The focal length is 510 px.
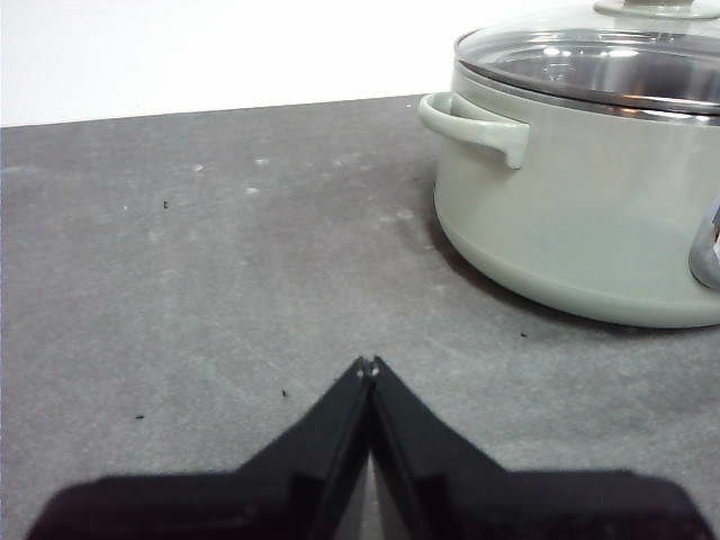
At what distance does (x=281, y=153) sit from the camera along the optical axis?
1.842 feet

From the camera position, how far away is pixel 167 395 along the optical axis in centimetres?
27.1

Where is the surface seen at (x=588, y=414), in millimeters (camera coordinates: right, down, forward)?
(112, 73, 260)

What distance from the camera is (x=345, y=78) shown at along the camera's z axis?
735 millimetres

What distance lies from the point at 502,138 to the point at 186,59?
538mm

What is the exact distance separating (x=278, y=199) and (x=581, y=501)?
1.426ft

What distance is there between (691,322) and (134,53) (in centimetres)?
66.4

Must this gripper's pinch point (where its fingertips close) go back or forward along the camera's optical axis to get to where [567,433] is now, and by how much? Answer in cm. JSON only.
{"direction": "forward", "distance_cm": 12.7}

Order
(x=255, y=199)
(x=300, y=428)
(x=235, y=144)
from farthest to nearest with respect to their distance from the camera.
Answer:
(x=235, y=144)
(x=255, y=199)
(x=300, y=428)

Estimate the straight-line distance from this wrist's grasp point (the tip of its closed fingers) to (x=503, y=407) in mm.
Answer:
162

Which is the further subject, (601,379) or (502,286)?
(502,286)

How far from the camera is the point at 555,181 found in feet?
0.886

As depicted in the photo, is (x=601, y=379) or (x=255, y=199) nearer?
(x=601, y=379)

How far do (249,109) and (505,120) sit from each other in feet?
1.649

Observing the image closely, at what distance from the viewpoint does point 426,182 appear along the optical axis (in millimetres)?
496

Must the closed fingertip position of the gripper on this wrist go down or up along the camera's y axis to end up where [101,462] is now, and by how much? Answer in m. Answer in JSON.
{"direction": "down", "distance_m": 0.059}

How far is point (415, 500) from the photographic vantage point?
0.073 metres

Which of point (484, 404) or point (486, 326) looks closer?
point (484, 404)

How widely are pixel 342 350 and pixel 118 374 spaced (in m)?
0.124

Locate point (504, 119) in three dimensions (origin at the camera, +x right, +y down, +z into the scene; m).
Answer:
(0.073, -0.081, 0.276)

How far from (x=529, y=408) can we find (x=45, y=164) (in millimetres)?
532

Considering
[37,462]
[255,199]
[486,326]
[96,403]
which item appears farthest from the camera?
[255,199]

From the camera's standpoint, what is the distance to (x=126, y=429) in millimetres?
252

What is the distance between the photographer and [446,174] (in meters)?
0.347

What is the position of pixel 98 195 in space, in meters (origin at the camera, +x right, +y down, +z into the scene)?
(-0.249, -0.070, 0.473)

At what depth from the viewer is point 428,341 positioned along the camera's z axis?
12.02 inches

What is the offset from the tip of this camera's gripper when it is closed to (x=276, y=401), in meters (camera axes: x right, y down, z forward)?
(-0.049, 0.039, 0.144)
